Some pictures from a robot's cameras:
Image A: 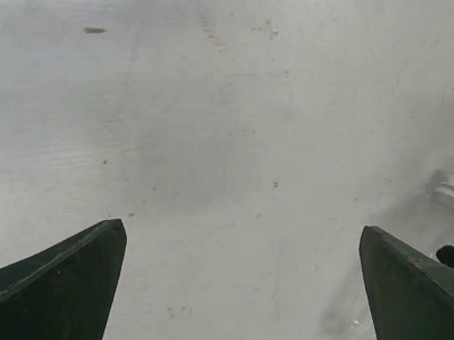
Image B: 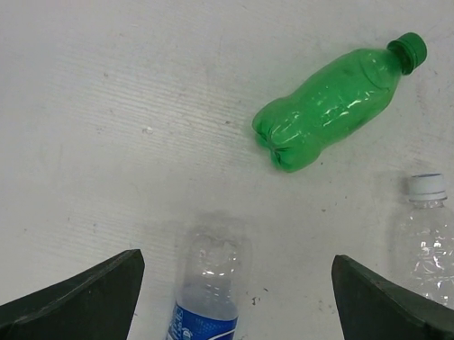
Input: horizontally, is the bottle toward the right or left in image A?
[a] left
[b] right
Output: b
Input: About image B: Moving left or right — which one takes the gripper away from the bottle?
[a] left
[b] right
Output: a
